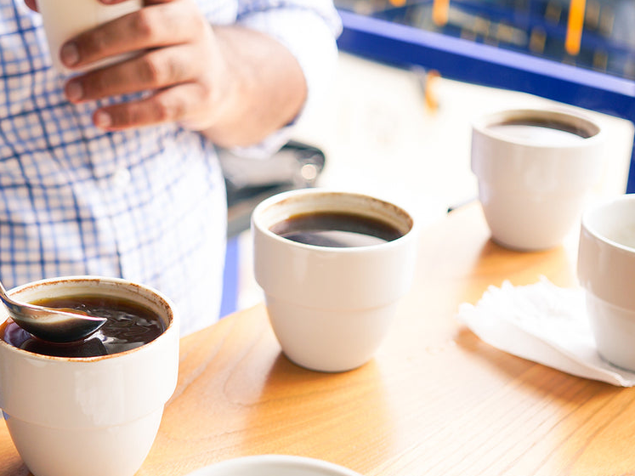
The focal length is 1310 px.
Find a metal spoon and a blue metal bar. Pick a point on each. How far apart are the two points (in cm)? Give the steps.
Metal spoon: at (22, 313), depth ~ 59.1 cm
Blue metal bar: at (487, 64), depth ~ 112.5 cm
Difference in the image plane ~ 37.5 cm
Depth difference = 112.5 - 59.1 = 53.4 cm
Straight-line distance = sqrt(difference in the image plane**2 + depth difference**2) = sqrt(37.5**2 + 53.4**2) = 65.3 cm
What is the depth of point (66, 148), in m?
0.807
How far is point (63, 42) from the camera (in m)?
0.712
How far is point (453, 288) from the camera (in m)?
0.772
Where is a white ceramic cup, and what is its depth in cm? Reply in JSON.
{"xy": [82, 392], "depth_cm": 56.8}
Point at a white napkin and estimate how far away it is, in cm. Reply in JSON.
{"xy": [542, 328], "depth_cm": 71.5}
